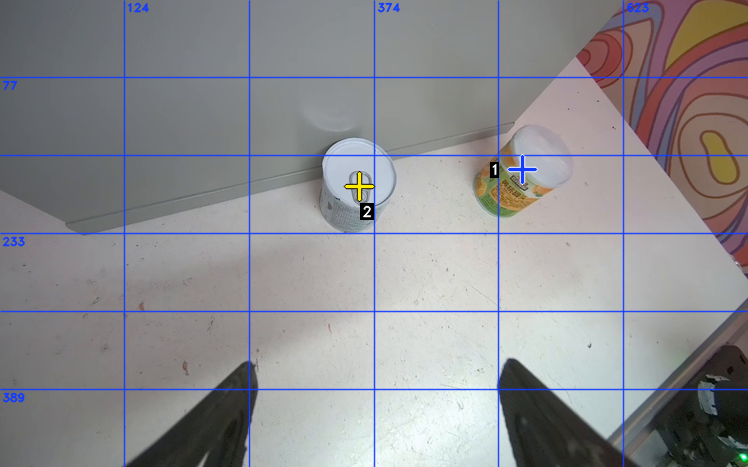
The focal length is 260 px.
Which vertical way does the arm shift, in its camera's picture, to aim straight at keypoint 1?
Up.
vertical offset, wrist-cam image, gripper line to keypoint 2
9 mm up.
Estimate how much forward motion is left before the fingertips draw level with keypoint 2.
182 mm.
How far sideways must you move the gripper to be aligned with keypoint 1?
163 mm right.
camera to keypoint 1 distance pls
285 mm.
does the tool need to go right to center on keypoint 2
No.
